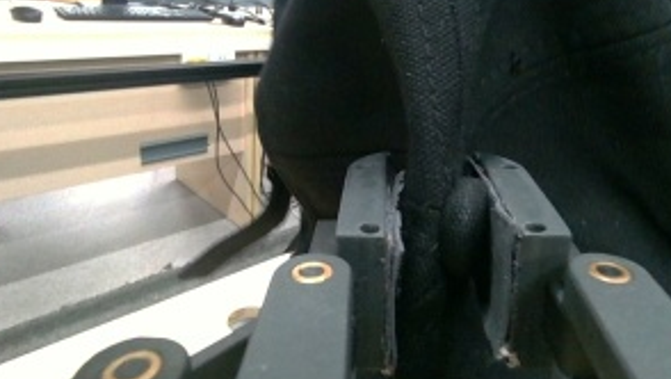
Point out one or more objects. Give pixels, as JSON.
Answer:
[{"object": "cap", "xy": [537, 51]}]

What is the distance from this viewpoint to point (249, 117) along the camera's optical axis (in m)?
1.658

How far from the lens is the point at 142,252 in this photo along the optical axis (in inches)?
65.42

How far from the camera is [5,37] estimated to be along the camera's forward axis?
3.778 feet

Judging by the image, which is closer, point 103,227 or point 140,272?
point 140,272

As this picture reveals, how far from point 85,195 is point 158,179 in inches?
11.23

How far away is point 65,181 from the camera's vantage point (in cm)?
140.4

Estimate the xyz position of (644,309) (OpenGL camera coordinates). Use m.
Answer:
(0.039, -0.015, -0.060)

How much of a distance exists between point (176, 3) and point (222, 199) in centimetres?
75.2

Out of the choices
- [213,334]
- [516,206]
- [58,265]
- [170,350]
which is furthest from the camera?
[58,265]

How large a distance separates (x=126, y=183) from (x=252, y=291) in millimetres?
1690

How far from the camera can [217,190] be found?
191.6cm

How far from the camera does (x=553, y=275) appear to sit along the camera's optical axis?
0.077 metres

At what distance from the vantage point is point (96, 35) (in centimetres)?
129.3

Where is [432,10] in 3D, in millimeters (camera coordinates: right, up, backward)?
(19, 34, -92)

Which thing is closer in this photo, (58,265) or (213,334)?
(213,334)

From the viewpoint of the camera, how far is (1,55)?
1.100m

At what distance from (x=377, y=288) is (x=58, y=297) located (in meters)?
1.589
